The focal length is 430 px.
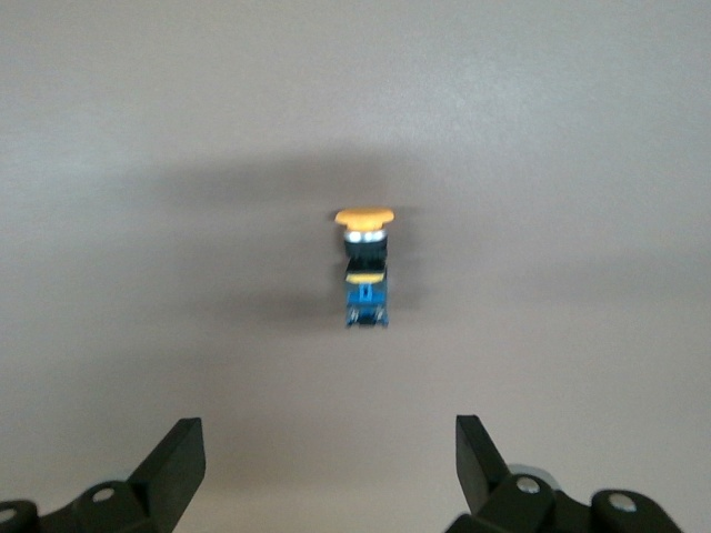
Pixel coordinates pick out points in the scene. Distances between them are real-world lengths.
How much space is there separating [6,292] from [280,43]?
0.291m

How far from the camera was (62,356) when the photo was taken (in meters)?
0.355

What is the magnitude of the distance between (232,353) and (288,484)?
134mm

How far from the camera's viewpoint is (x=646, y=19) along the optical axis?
0.266 metres

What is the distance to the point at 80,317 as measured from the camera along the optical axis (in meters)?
0.344

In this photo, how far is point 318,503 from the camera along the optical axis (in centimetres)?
38.4

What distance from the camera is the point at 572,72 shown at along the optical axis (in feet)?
0.907

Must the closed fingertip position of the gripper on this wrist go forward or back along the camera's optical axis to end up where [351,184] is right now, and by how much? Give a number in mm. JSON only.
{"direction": "forward", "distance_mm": 141}

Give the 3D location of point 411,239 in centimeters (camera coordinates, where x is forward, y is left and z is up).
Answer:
(31.3, -3.9, 2.1)

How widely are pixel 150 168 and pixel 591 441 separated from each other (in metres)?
0.407

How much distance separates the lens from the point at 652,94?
278mm

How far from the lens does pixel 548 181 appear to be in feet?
0.973

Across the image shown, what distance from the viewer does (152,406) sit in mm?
364

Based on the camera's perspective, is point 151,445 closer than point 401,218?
No

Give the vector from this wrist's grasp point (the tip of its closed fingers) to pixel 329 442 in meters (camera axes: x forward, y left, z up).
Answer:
(0.201, 0.014, -0.089)

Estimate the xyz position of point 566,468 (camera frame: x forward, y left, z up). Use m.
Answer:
(0.361, -0.176, -0.169)

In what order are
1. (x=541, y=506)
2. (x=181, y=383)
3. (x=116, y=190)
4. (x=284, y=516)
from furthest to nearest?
(x=284, y=516), (x=181, y=383), (x=116, y=190), (x=541, y=506)

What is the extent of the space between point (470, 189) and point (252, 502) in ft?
1.087

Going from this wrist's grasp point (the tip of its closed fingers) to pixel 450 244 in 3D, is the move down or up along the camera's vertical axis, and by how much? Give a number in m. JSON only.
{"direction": "up", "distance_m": 0.077}

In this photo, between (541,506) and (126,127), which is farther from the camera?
(126,127)

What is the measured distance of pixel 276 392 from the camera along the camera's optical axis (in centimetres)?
35.4

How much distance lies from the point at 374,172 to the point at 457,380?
0.175 meters

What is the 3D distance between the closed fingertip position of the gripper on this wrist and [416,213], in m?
0.182

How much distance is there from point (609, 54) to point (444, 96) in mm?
106

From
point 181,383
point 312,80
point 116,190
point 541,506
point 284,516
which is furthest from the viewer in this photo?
point 284,516

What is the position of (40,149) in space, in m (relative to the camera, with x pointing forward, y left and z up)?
(0.308, 0.230, 0.086)

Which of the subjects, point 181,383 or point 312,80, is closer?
point 312,80
